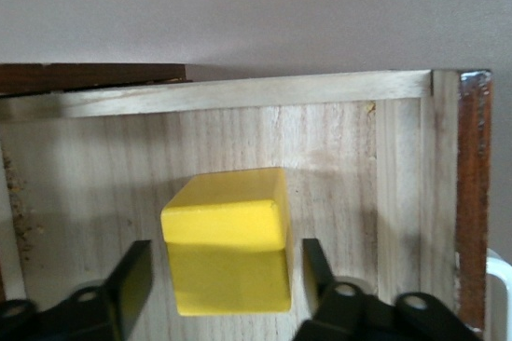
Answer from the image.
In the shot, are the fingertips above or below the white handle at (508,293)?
above
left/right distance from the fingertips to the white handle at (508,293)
11.9 cm to the right
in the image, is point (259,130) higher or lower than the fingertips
higher
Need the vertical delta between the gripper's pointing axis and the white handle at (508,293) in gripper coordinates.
1.0 cm down
